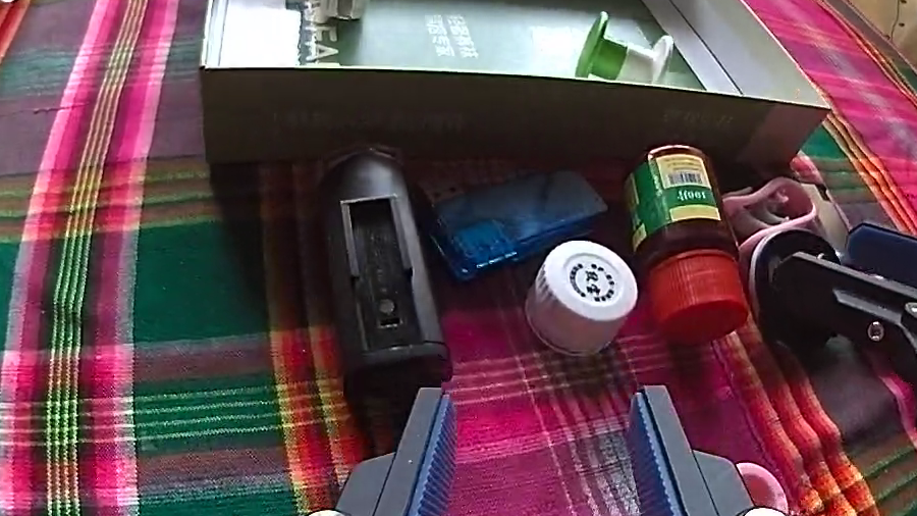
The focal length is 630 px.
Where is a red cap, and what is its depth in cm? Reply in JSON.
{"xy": [694, 293], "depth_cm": 16.7}
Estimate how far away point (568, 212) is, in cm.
18.7
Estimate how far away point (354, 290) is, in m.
0.14
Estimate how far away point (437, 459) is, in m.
0.10
